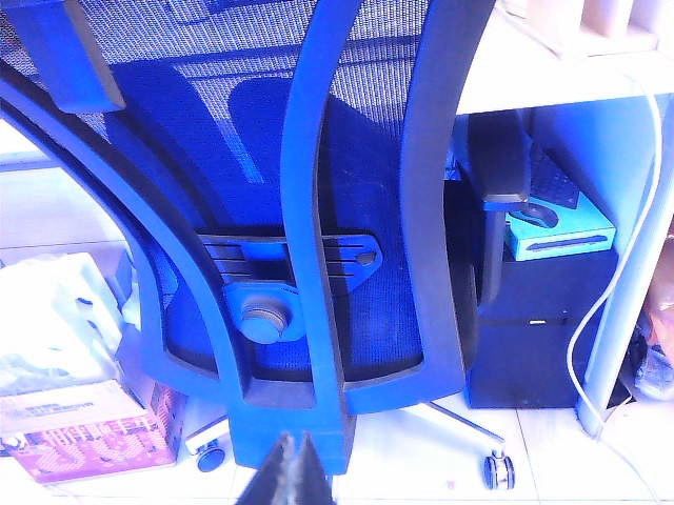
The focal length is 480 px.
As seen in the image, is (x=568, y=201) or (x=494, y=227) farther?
(x=568, y=201)

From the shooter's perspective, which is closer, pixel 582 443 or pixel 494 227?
pixel 494 227

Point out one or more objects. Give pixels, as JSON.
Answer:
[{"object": "white cable", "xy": [606, 294]}]

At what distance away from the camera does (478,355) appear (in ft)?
3.368

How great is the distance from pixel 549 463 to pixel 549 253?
1.654 ft

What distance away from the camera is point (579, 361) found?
1.018 metres

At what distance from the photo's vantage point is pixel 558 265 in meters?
0.850

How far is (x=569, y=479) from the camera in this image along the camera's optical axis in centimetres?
100.5

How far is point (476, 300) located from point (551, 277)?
291 mm

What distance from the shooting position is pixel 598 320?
93.5cm

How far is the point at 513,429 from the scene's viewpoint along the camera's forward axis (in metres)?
1.107

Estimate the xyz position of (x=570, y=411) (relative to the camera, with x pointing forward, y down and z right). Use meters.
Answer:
(1.123, 0.376, 0.530)

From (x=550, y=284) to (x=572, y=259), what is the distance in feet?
0.218

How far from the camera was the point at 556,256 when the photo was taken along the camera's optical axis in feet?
2.754

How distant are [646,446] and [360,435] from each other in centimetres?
62.2

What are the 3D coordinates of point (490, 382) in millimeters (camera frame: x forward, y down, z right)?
(1085, 297, 332)

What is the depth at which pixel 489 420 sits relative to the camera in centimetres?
112.9
